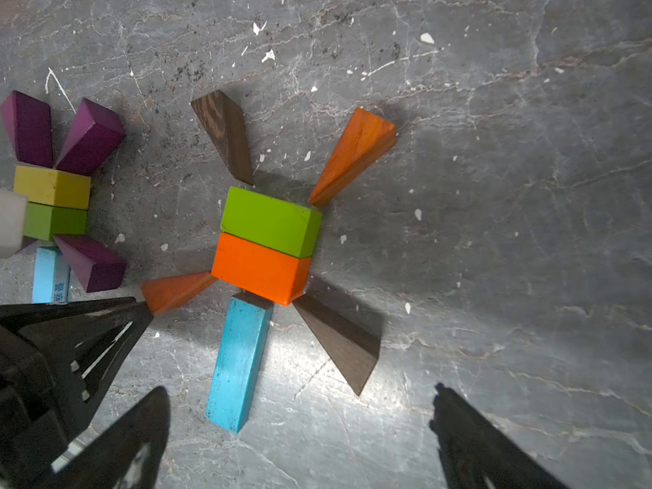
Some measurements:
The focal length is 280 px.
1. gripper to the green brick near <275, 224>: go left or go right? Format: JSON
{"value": "left"}
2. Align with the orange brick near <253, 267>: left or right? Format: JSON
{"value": "left"}
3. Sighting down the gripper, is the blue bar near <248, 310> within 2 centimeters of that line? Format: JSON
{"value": false}
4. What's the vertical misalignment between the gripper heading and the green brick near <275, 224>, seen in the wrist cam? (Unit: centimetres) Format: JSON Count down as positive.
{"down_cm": -1.8}
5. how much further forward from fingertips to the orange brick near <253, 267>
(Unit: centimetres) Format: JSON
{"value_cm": 9.3}
